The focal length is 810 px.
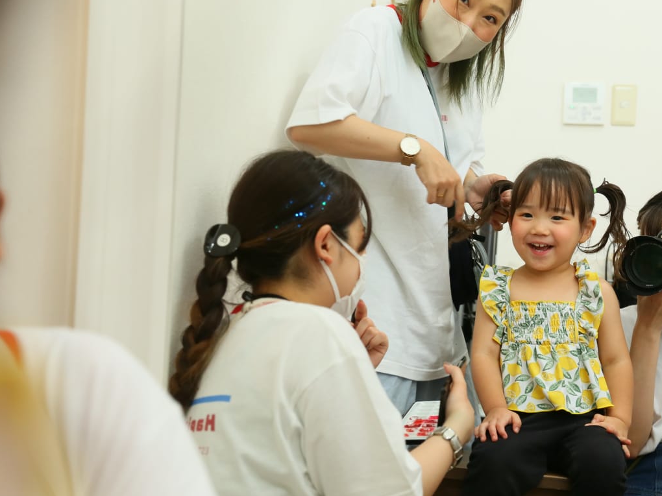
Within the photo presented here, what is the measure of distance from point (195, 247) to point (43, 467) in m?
0.54

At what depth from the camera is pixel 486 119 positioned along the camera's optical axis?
2467mm

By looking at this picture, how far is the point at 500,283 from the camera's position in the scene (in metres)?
1.35

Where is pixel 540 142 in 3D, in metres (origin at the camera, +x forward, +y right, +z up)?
(2.42, 0.63, 0.32)

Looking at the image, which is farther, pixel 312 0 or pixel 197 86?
pixel 312 0

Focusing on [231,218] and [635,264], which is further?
[635,264]

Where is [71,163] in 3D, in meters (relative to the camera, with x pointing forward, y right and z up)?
(0.72, -0.23, 0.07)

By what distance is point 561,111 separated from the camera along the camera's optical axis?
240 cm

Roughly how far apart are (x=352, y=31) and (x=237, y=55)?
0.71 ft

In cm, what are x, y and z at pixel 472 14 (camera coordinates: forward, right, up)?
(127, 22, 37)

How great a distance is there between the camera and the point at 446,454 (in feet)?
3.17

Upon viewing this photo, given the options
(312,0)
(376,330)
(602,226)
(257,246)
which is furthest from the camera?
(602,226)

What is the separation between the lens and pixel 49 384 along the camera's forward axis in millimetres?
540

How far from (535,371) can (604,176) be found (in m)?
1.29

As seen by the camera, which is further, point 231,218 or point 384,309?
point 384,309

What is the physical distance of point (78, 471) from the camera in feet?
1.75

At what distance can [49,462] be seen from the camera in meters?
0.53

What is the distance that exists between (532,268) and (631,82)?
126 cm

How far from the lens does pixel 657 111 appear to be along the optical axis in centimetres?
236

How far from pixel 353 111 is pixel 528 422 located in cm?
54

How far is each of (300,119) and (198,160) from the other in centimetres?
23

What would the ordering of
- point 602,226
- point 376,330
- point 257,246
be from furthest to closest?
1. point 602,226
2. point 376,330
3. point 257,246

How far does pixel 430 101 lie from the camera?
1349 mm
